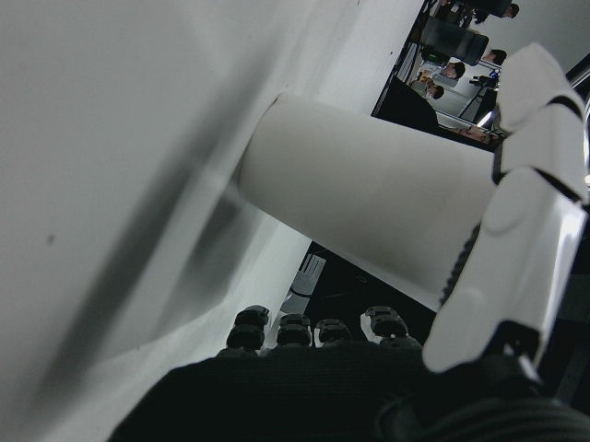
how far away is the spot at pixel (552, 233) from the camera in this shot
8.1 cm

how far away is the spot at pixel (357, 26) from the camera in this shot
26.8 cm

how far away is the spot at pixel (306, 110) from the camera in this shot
17.4 cm

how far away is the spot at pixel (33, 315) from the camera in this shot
9.2 cm

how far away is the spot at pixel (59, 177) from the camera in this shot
8.1 cm

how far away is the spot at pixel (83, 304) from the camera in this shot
10.9 cm

